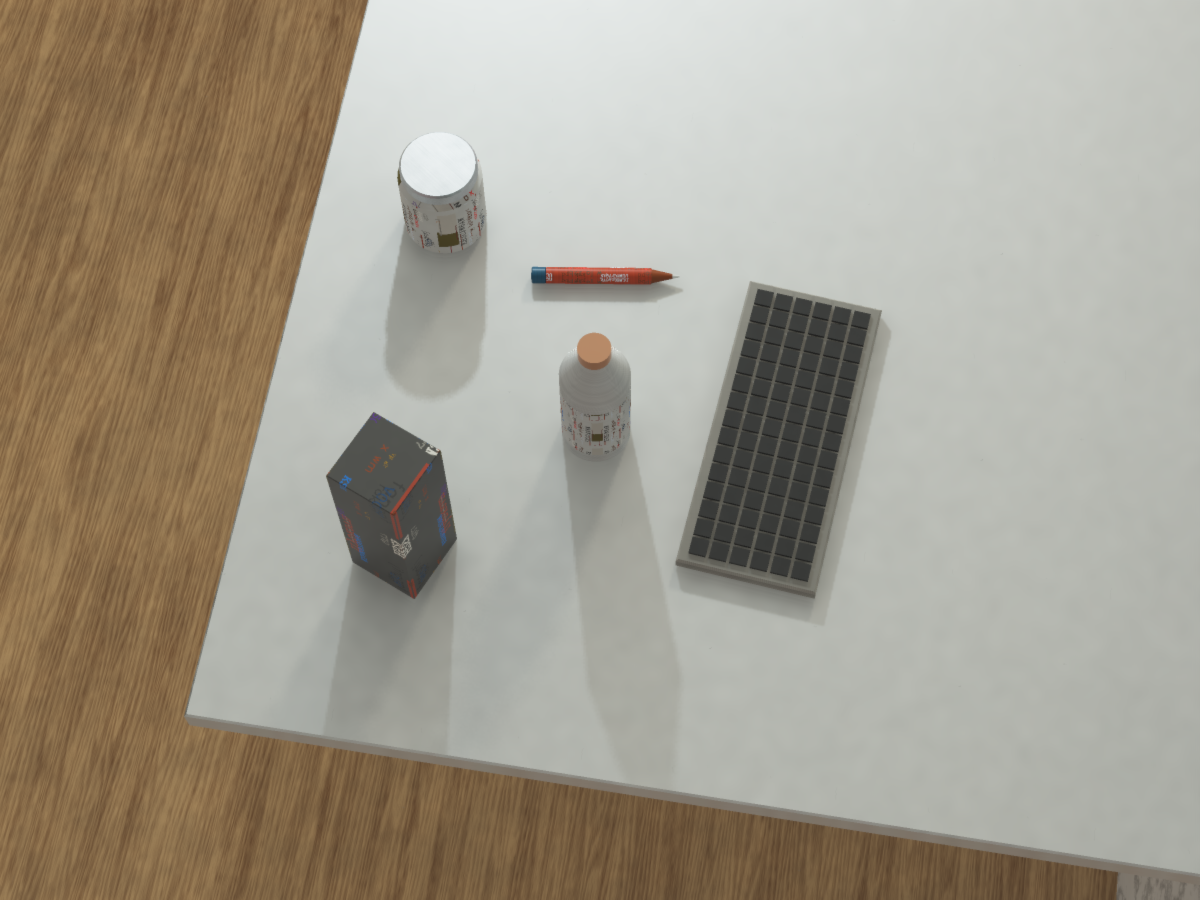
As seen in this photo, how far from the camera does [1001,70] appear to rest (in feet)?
7.024

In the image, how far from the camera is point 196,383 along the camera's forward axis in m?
2.944

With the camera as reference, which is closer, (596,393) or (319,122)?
(596,393)

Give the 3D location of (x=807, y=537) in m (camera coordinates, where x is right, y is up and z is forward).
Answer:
(0.189, -0.080, 1.909)

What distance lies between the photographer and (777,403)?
1966 mm

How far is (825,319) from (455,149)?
0.387 m

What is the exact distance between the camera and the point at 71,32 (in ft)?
10.489

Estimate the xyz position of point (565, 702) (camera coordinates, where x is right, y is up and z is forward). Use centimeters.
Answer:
(-3.1, -22.4, 186.2)

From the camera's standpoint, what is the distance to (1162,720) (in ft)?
6.074

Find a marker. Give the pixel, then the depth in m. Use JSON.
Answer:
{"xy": [598, 275], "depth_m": 2.027}

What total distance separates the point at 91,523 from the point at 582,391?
122.4 cm

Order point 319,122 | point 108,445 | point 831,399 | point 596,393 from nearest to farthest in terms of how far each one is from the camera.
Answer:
point 596,393 < point 831,399 < point 108,445 < point 319,122

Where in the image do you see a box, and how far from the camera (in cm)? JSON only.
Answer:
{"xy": [393, 504], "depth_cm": 173.1}

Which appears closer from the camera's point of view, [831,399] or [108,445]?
[831,399]

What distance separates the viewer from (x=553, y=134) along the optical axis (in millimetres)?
2113

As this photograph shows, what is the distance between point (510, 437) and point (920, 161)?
50.6 centimetres

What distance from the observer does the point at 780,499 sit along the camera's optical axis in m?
1.925

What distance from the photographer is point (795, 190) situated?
2.083m

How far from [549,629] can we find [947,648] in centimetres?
35.8
